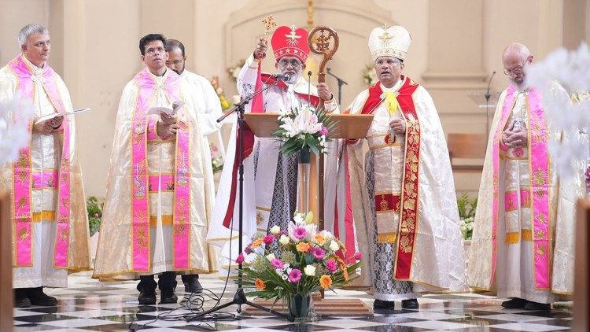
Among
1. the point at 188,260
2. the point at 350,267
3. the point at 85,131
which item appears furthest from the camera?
the point at 85,131

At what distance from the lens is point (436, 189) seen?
14.2 metres

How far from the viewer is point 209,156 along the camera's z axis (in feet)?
51.8

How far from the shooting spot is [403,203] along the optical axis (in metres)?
13.9

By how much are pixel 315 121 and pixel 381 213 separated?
1.68 meters

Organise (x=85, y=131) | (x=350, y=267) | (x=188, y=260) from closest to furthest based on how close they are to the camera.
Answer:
(x=350, y=267)
(x=188, y=260)
(x=85, y=131)

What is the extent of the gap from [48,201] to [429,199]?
3.11 metres

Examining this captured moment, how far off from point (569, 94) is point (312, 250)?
336cm

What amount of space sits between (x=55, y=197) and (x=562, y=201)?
408cm

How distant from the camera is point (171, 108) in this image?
47.9 feet

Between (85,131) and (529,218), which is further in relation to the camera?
(85,131)

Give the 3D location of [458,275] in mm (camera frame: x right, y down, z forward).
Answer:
(1239, 833, 14082)

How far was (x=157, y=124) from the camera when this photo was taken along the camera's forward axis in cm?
1488

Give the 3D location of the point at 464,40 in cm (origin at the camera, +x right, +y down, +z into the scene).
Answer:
(230, -170, 2516)

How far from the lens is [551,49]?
2141 cm

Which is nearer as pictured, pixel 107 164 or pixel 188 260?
pixel 188 260

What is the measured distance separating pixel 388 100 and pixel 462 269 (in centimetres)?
141

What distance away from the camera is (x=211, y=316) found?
1273 cm

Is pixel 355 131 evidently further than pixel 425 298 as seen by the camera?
No

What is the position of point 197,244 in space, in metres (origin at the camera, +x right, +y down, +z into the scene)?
(-0.79, 0.64, 15.12)

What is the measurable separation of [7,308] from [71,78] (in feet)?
49.0

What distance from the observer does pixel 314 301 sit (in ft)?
44.1

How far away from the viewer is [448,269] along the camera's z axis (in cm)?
1401
